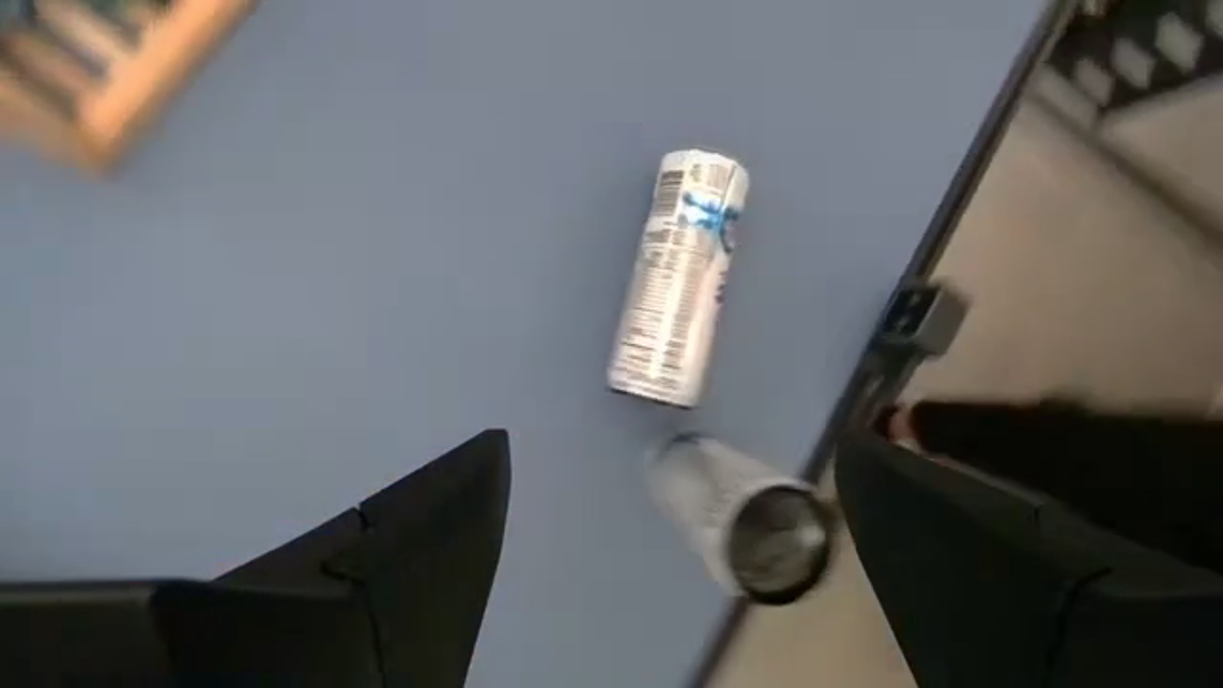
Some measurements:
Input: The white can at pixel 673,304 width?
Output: roughly 5.3 centimetres
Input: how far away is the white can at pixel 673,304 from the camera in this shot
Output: roughly 35.5 centimetres
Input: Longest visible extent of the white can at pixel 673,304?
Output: roughly 14.7 centimetres
